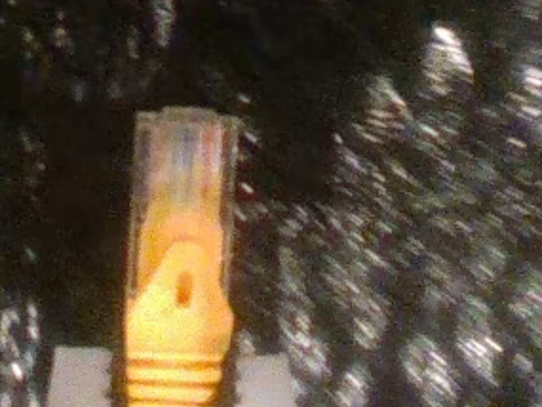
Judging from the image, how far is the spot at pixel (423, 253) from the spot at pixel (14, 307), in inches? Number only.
2.1
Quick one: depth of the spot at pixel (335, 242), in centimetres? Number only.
15.2
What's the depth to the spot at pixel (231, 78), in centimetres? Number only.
13.8
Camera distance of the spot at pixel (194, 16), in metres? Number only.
0.133
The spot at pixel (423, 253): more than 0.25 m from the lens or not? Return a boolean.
false
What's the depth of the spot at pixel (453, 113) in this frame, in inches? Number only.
5.8
